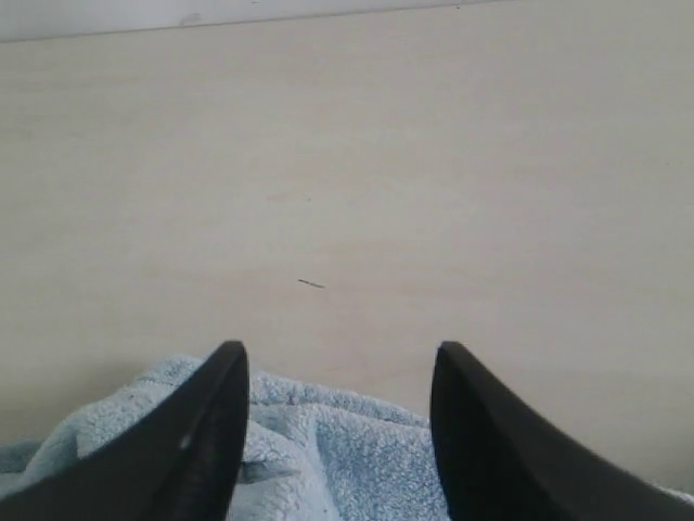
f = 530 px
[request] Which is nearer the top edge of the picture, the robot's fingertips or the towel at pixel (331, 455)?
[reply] the robot's fingertips
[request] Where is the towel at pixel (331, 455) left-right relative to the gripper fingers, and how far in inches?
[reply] left: 0.2 inches
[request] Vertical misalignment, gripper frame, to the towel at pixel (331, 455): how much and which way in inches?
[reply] down: 5.2 inches
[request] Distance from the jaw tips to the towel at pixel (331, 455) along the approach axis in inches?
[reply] 4.8 inches
